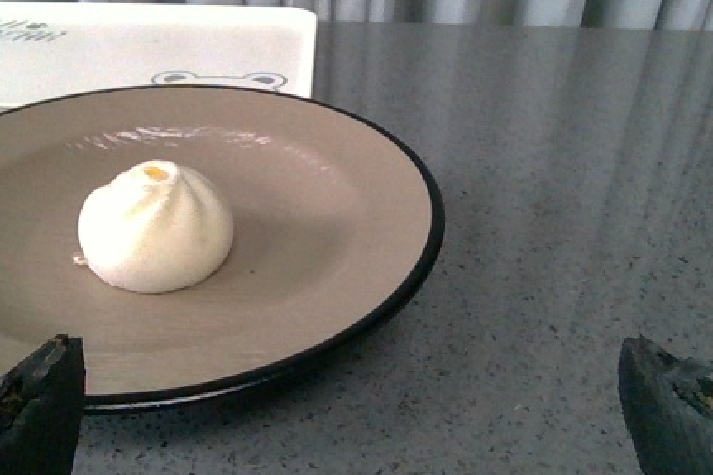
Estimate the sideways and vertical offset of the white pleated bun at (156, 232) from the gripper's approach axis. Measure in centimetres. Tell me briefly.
Move 5.2 cm to the left and 5.2 cm down.
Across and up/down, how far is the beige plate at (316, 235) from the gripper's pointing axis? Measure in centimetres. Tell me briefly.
Go 0.5 cm to the right and 7.4 cm down.
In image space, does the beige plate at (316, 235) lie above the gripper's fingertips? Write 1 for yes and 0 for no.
1.
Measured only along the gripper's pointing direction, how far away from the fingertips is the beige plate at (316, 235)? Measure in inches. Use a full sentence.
The approach-axis offset between the TCP and the beige plate at (316, 235) is 5.9 in.
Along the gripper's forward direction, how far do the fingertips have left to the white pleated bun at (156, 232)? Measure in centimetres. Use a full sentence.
The remaining forward travel before the fingers are even with the white pleated bun at (156, 232) is 11.7 cm.
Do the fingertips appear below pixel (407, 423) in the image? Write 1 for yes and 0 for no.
0.
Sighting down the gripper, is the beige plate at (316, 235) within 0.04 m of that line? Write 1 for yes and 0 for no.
0
